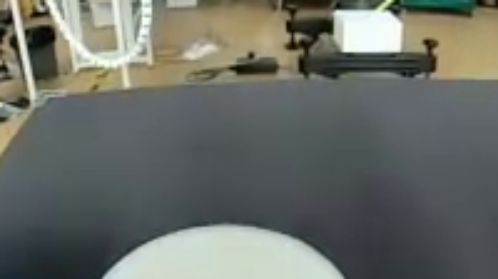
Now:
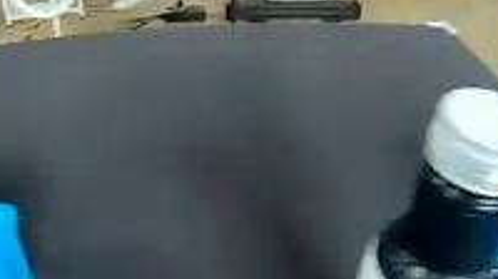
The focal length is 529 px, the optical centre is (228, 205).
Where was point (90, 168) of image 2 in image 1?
hidden
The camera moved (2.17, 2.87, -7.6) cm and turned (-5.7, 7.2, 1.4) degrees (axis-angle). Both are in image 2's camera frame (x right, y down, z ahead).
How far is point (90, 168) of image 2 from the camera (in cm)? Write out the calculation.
In image 1: hidden, so can't triangulate
Depth ~ 45.7 cm
